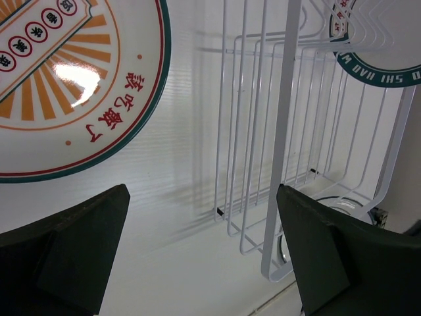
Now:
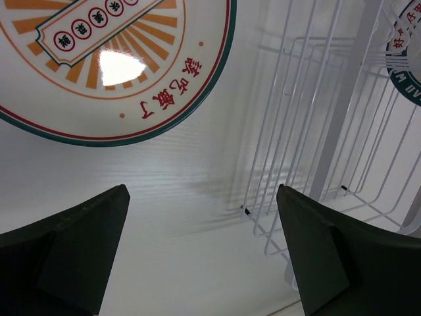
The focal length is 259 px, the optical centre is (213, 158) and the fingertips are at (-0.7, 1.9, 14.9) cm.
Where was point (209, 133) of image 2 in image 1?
[167, 143]
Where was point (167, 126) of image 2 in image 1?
[119, 144]
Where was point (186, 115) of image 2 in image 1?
[137, 130]
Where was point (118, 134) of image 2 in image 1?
[67, 163]
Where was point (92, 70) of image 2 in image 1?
[26, 102]
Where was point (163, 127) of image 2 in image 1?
[115, 147]
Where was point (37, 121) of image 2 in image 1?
out of view
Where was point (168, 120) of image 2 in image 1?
[119, 139]
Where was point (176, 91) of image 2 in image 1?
[122, 109]
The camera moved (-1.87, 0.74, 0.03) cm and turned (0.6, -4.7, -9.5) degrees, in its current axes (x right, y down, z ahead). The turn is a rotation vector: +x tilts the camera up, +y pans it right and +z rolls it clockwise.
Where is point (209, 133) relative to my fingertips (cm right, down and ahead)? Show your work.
Match in image 1: (167, 143)
Lens distortion: small
With the camera's turn undone = (167, 143) rotated by (-0.6, 4.7, 9.5) degrees = (191, 140)
Disparity in x = 191 − 209 = -18 px
Pixels from centre = 191 − 213 = -22 px
Depth = (focal length × move right − pixels from centre × move ahead) ÷ disparity = (259 × (-1.87) − (-22) × 0.03) ÷ (-18) = (-484.33 − (-0.66)) ÷ (-18) = -483.67 ÷ (-18) = 26.9 cm
Right of the camera = (x − centre x) × depth ÷ focal length = (209 − 213) × 26.9 ÷ 259 = -0.4 cm
Down from the camera = (y − centre y) × depth ÷ focal length = (133 − 158) × 26.9 ÷ 259 = -2.6 cm
Offset = (right, down, depth) − fingertips = (-0.4, -2.6, 26.9) − (-0.7, 1.9, 14.9) = (0.3, -4.5, 12.0) cm
Between the fingers? no
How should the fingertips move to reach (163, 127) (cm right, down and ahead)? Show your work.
Match in image 1: (115, 147)
Lens distortion: small
With the camera's turn undone = (115, 147) rotated by (-0.6, 4.7, 9.5) degrees = (141, 136)
Disparity in x = 141 − 163 = -22 px
Pixels from centre = 141 − 213 = -72 px
Depth = (focal length × move right − pixels from centre × move ahead) ÷ disparity = (259 × (-1.87) − (-72) × 0.03) ÷ (-22) = (-484.33 − (-2.16)) ÷ (-22) = -482.17 ÷ (-22) = 21.9 cm
Right of the camera = (x − centre x) × depth ÷ focal length = (163 − 213) × 21.9 ÷ 259 = -4.2 cm
Down from the camera = (y − centre y) × depth ÷ focal length = (127 − 158) × 21.9 ÷ 259 = -2.6 cm
Offset = (right, down, depth) − fingertips = (-4.2, -2.6, 21.9) − (-0.7, 1.9, 14.9) = (-3.5, -4.5, 7.0) cm
Between the fingers? no
